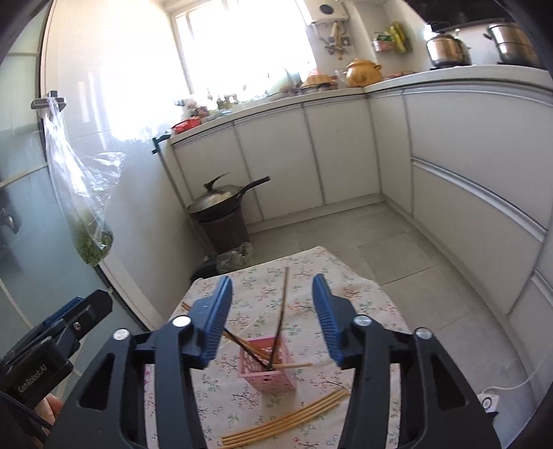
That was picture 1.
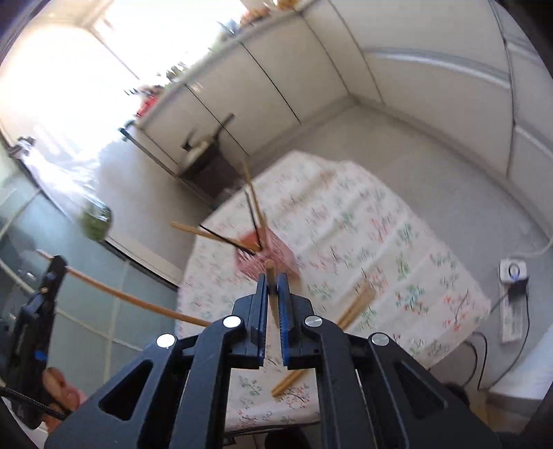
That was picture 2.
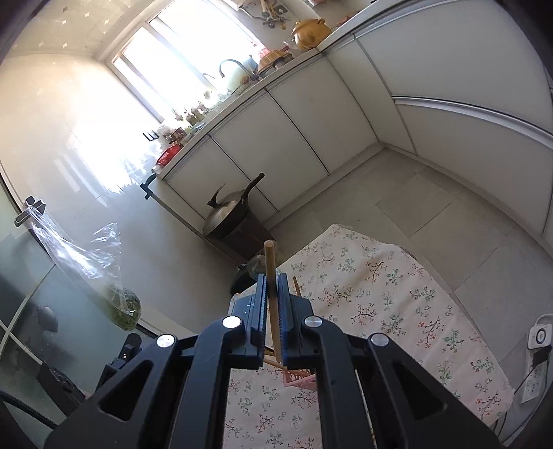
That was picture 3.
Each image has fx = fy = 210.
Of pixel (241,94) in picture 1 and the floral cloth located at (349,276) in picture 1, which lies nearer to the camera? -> floral cloth located at (349,276) in picture 1
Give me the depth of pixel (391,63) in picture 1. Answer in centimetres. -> 100.4
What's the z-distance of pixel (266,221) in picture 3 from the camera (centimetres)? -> 139.8
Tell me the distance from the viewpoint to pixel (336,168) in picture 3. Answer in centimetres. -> 124.1
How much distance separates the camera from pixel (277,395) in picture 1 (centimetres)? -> 29.8
